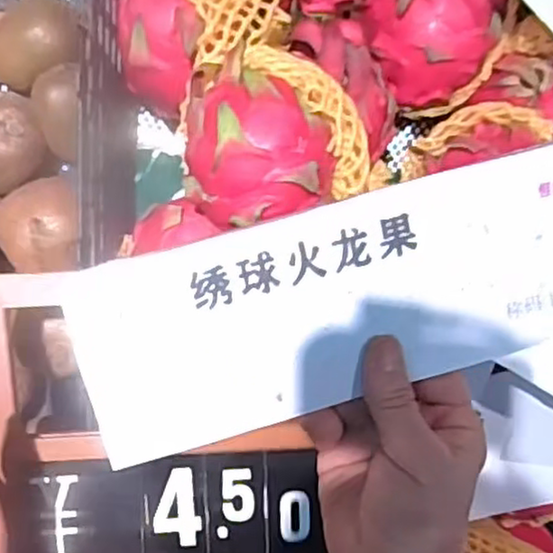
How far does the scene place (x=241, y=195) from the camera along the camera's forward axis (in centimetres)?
40.9

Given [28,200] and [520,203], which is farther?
[28,200]

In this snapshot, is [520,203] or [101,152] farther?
[101,152]

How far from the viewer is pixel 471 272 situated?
333mm

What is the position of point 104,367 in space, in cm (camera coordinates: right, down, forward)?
(-7.8, 4.1, 29.7)

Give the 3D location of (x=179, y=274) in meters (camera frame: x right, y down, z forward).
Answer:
(-0.043, 0.001, 0.301)

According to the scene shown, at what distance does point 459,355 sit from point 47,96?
325mm

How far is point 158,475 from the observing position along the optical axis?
420mm

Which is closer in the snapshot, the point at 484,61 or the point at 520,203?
the point at 520,203

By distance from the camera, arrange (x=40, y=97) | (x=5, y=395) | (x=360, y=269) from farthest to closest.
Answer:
1. (x=40, y=97)
2. (x=5, y=395)
3. (x=360, y=269)

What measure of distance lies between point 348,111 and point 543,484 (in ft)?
0.879

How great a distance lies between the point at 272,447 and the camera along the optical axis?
425 millimetres

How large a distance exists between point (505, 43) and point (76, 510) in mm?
408

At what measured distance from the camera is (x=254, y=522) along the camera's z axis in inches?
16.81

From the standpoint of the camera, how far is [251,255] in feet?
1.009

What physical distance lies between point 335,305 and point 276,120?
13.3 cm

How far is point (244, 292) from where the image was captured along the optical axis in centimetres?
30.8

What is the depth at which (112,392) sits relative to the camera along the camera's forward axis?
299 millimetres

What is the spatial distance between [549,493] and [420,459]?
202 mm

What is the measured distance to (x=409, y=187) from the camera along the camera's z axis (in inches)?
12.71

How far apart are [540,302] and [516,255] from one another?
2.6cm

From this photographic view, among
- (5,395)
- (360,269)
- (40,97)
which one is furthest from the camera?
(40,97)

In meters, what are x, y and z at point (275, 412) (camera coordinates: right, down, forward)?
(-0.001, 0.065, 0.315)
